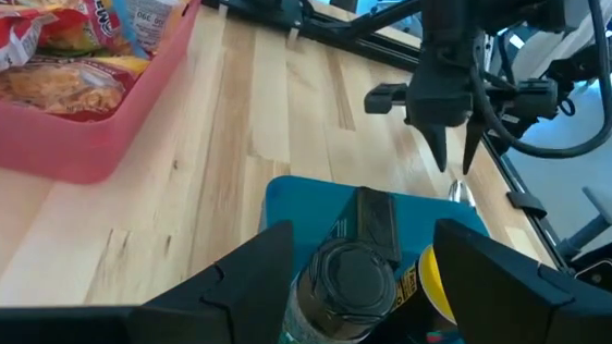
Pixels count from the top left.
With respect to the fingertips, the pink plastic tray at (46, 145) shows up on the left side of the frame.
With respect to the ramen packet at (77, 88), the fingertips show up on the right side of the frame.
Vertical direction in the photo, the ramen packet at (77, 88) to the pink plastic tray at (46, 145): down.
